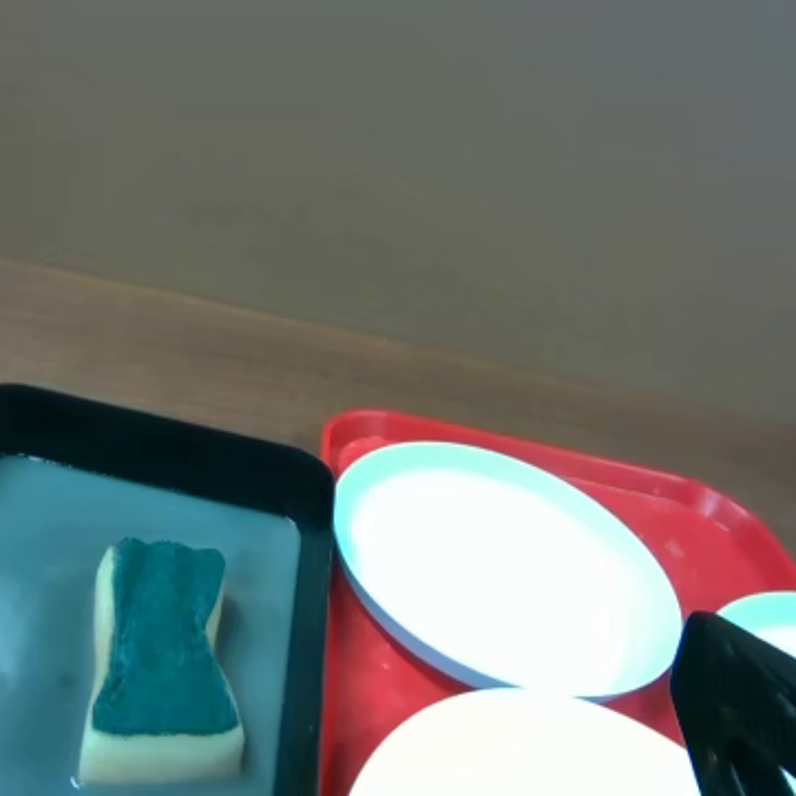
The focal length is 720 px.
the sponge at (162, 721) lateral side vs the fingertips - left
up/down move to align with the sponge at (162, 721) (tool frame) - 5.0 inches down
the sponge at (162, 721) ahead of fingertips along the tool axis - 3.7 inches
